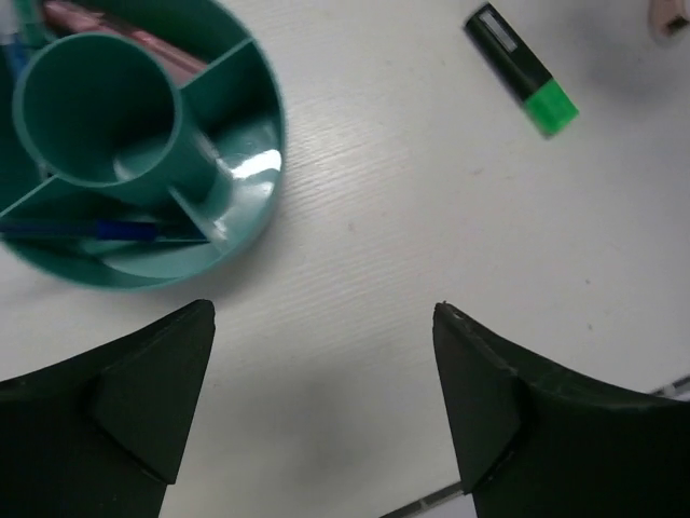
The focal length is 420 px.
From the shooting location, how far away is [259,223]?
21.7 cm

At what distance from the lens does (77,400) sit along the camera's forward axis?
7.3 centimetres

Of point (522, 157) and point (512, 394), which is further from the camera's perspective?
point (522, 157)

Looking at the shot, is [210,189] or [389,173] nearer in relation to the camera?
[210,189]

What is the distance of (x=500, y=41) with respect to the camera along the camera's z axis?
29.9cm

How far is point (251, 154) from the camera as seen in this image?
0.268 meters

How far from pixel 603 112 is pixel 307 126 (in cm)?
22.8

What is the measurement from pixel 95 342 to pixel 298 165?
18.1 centimetres

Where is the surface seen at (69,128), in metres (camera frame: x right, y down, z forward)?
(-0.122, -0.061, 0.190)

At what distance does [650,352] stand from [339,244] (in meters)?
0.259

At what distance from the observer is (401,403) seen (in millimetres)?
303

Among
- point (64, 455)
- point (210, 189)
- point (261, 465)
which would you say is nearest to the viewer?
point (64, 455)

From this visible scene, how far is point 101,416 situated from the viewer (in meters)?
0.081

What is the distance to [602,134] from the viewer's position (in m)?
0.322

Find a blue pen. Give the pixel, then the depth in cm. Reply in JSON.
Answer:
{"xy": [98, 228], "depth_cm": 20.7}

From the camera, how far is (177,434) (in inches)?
4.65

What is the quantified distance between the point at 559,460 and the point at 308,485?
26.8cm

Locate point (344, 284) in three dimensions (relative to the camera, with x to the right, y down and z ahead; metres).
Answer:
(0.005, 0.015, 0.298)
